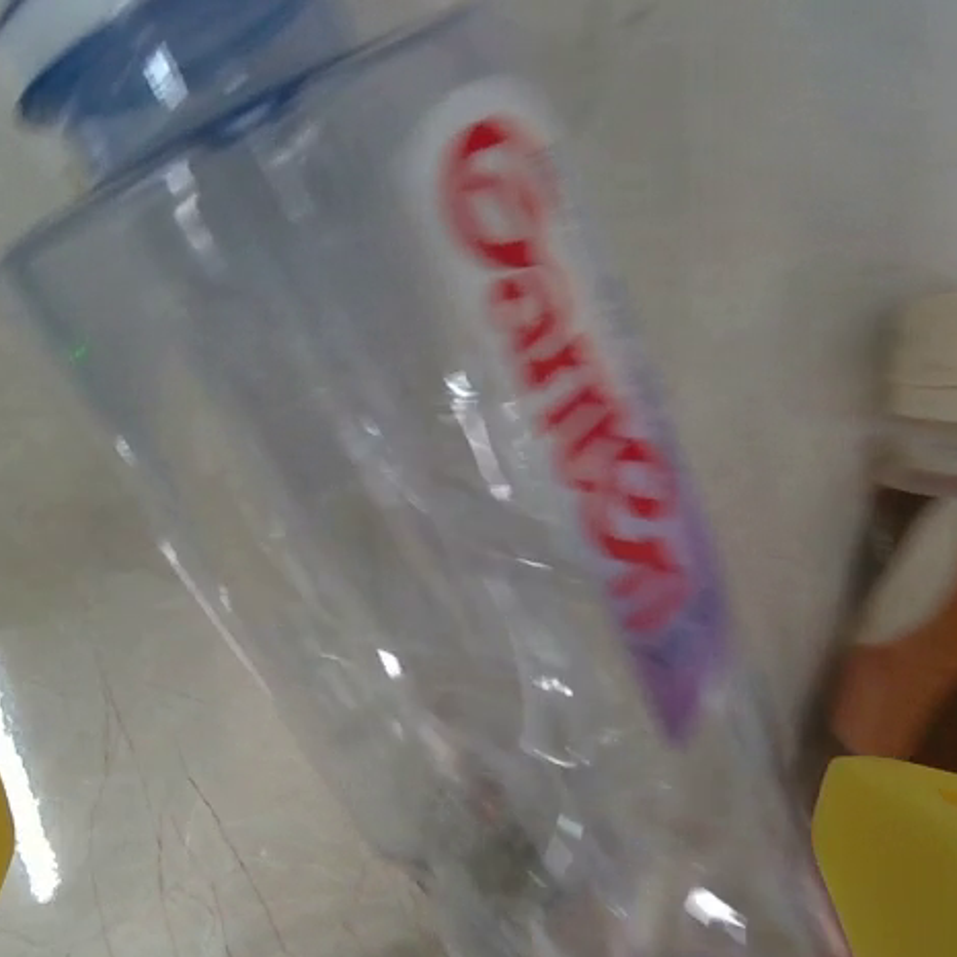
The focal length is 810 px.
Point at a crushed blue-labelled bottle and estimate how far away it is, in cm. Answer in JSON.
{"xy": [337, 317], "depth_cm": 11.2}
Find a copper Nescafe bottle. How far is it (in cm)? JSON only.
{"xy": [953, 662], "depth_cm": 11.7}
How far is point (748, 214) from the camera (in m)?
0.122
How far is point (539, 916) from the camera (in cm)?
15.7
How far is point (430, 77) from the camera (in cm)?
10.5
